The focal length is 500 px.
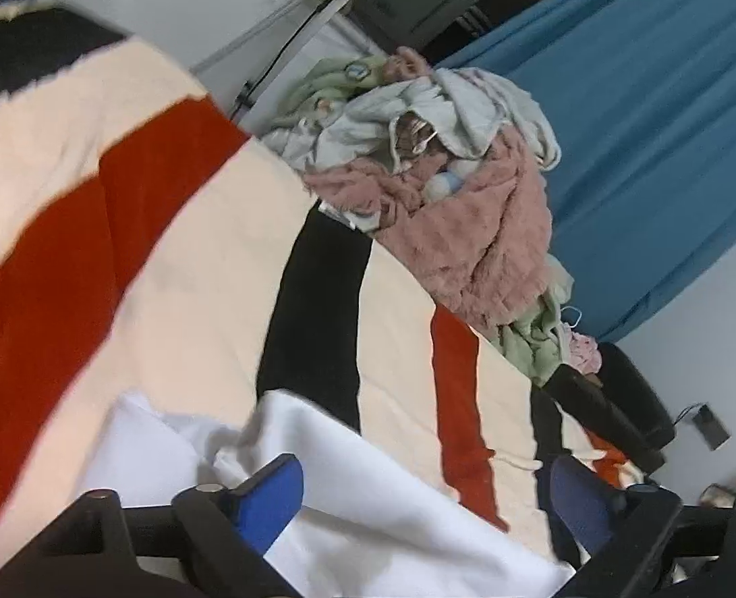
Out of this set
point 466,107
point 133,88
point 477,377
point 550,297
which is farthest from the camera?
point 550,297

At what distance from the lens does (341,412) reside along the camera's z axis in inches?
14.52

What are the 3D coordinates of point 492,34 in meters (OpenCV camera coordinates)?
(0.363, -0.840, 1.394)

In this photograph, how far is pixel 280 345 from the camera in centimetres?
37.8

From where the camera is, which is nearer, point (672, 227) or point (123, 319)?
point (123, 319)

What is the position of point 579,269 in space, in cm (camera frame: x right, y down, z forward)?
(83.0, -12.7, 186.6)

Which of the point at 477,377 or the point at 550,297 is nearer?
the point at 477,377

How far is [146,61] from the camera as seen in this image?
47.2cm

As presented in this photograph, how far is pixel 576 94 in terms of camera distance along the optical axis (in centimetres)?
152.4

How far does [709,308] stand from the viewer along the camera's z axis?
1748 mm

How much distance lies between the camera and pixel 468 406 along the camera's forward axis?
0.553 metres

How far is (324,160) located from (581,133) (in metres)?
0.983

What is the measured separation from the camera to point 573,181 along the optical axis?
1695 mm

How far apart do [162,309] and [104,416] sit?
97 millimetres

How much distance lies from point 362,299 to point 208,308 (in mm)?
228

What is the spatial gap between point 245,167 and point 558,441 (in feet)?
1.845

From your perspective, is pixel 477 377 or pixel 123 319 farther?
pixel 477 377

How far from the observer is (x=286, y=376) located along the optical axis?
13.99 inches

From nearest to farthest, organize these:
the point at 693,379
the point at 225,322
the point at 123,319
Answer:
the point at 123,319 < the point at 225,322 < the point at 693,379

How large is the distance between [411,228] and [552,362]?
1.943ft

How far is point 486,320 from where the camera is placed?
1276mm

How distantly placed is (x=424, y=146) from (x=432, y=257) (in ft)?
0.890

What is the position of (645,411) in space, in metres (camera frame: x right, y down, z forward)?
(1.015, 0.403, 1.615)
